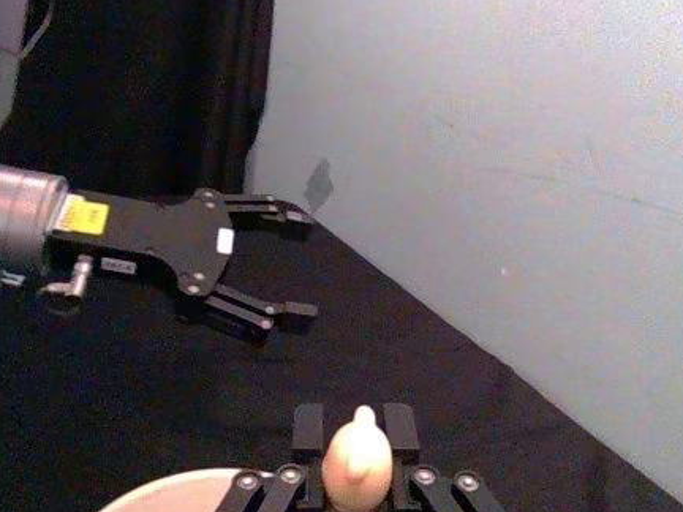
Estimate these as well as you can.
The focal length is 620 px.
Is pixel x=218, y=203 located more distant from the camera compared to pixel x=193, y=43?
Nope
how far away is pixel x=675, y=94 from the camera in this shot
Give it in mm. Tell me briefly.
421 mm.
How far does the camera sit from pixel x=320, y=144? Give it in mm. Tell me briefly.
Roughly 829 mm from the viewpoint.
the depth at pixel x=135, y=449? Give it in mm. Tell me briefly.
Somewhere near 380 mm.
Estimate depth: pixel x=220, y=2. Give it in mm. Tell me briefly.
Pixel x=220, y=2 sits about 904 mm away.
How far away from the viewer does pixel x=399, y=201 sit? Give it in mm. Tell me briefly.
690 mm, roughly.
